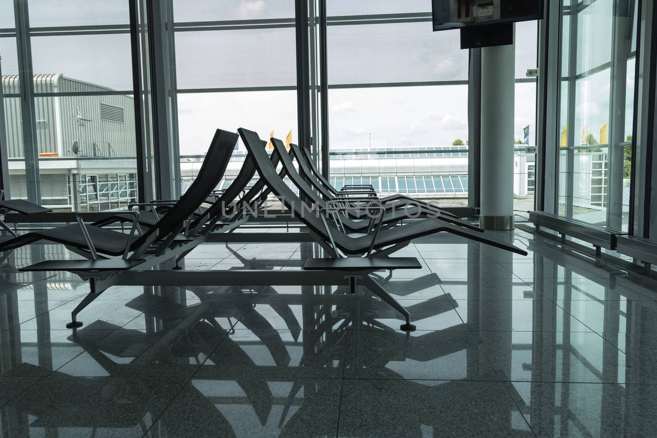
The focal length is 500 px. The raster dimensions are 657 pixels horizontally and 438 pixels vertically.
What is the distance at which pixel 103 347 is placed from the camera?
7.31 ft

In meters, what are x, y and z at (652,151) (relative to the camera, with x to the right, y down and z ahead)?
(2.34, -0.49, 3.60)

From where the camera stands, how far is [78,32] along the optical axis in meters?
6.99

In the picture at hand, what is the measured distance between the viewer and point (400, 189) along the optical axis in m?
7.48

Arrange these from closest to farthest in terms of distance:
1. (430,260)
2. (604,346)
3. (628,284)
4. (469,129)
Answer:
(604,346) < (628,284) < (430,260) < (469,129)

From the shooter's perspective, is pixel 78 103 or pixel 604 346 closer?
pixel 604 346

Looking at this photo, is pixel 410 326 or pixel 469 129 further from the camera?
pixel 469 129

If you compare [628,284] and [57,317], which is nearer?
[57,317]

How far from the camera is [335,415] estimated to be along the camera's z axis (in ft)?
5.16

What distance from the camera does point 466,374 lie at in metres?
1.87

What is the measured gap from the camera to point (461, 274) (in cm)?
364

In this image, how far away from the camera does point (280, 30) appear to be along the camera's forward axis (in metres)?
6.87

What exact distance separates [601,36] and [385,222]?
2.85 metres

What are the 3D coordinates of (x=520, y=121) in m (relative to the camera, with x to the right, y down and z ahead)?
(2.45, -1.25, 6.36)

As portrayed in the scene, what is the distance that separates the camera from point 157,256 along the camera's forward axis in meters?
2.67

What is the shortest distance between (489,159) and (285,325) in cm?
424

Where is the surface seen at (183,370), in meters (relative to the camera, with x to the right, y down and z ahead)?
(-0.56, 0.58, 1.95)

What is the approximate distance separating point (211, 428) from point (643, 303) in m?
2.48

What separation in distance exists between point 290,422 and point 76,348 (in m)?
1.21

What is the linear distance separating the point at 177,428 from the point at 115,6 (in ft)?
22.9

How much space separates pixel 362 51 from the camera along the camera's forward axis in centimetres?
677

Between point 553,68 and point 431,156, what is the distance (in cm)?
198

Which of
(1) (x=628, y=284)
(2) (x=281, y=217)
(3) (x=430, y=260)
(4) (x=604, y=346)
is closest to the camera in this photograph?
(4) (x=604, y=346)
